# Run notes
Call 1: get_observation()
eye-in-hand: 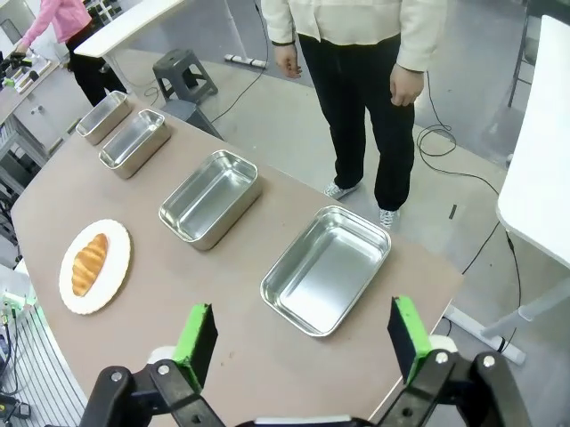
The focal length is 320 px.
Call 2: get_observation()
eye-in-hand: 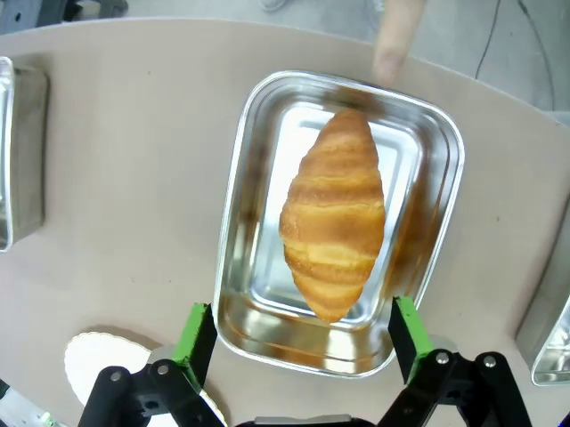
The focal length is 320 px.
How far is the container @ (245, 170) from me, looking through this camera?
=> 19.2 centimeters
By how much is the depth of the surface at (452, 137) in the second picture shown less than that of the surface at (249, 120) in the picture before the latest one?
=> 197.8 centimeters
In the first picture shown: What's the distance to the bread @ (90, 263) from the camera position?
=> 58.3 centimeters
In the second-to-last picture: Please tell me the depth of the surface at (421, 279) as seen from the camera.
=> 46.1 centimeters
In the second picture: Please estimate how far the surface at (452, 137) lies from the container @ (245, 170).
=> 12.4 centimeters
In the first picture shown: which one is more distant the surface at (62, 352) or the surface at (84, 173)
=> the surface at (84, 173)
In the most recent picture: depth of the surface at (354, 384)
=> 27.4 centimeters
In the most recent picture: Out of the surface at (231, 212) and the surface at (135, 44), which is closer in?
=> the surface at (231, 212)
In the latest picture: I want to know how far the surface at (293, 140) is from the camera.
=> 22.0 centimeters
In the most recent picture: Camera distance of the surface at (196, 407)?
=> 7.5 centimeters
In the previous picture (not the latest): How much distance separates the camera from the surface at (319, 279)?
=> 50.0 centimeters
